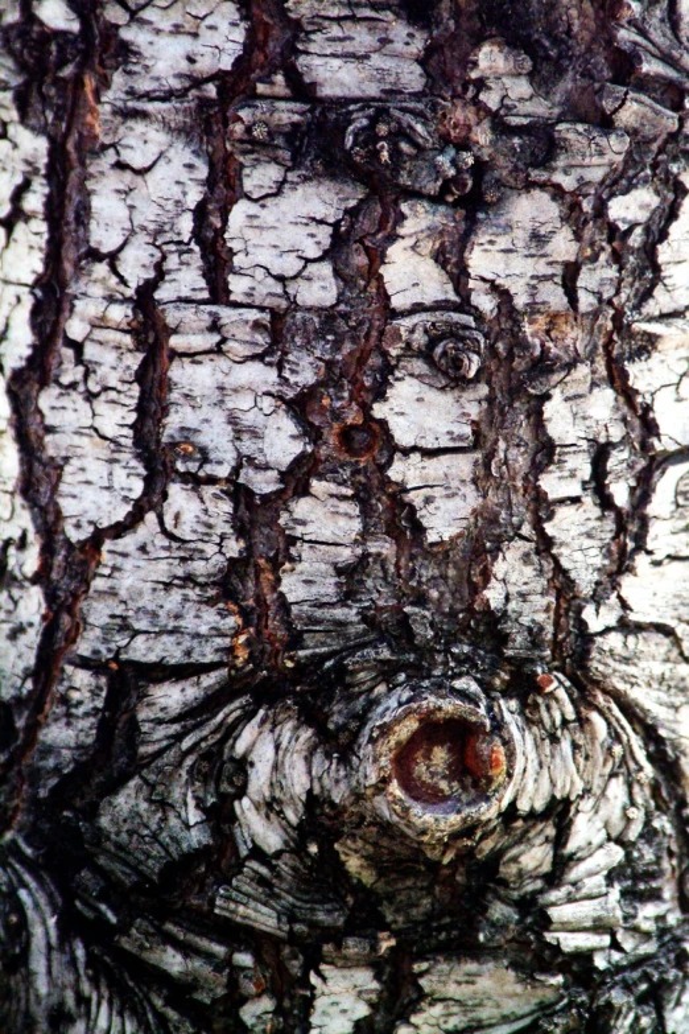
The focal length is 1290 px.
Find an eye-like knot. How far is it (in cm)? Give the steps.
Location: (438, 763)
Edge pixels: (370, 803), (503, 726)
Size in the image = sqrt((503 - 370)**2 + (803 - 726)**2) = 154 px
Physical size ~ 4.0 cm
Depth = focal length * physical size / size in the image = 1290 * 4.0 / 154 = 33.5 cm
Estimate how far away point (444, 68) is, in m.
0.330
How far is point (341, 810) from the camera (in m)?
0.340
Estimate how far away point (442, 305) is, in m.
0.338
